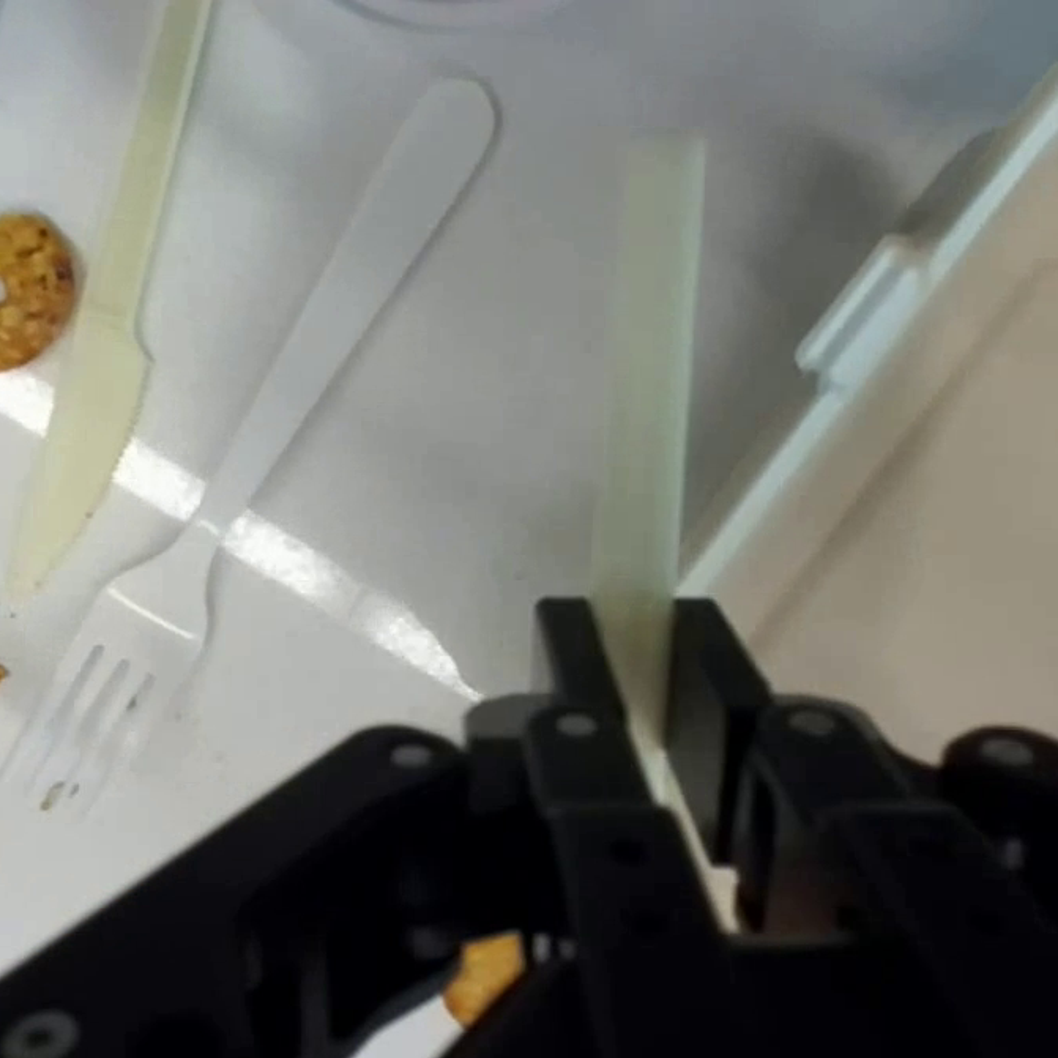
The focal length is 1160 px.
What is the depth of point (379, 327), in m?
0.25
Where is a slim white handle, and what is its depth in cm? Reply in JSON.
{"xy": [434, 160], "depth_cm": 24.1}
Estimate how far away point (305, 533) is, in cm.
26.2
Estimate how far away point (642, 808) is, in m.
0.10
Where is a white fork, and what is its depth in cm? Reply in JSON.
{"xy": [125, 667], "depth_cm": 26.8}
